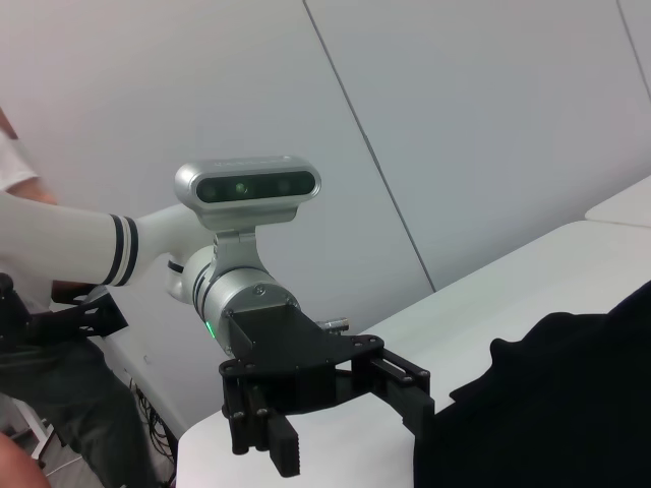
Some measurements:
The distance between the lens and the point at 23,162 is 77.3 cm.
In this photo, of the point at 424,133 and the point at 597,241, the one closer to the camera is the point at 597,241.
From where the picture was taken, the point at 438,448 is about 48.1 cm away.
By my estimate, the point at 78,188 is 78.7 cm from the camera.
The range from the camera to the point at 436,390 is 57.9 cm.
From the viewpoint of this photo, the point at 555,46 is 84.9 cm away.
